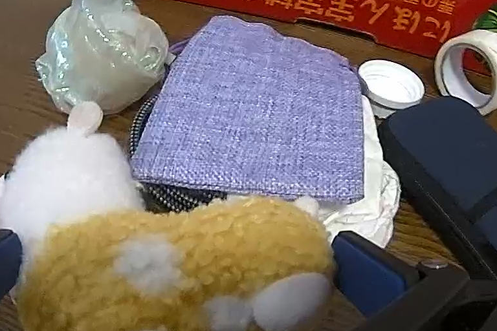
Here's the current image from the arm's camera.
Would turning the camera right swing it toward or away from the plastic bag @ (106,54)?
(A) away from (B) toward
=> A
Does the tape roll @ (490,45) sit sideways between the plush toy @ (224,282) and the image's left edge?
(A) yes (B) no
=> B
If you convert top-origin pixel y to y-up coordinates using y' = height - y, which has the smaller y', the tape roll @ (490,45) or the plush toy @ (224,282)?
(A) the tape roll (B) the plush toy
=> B
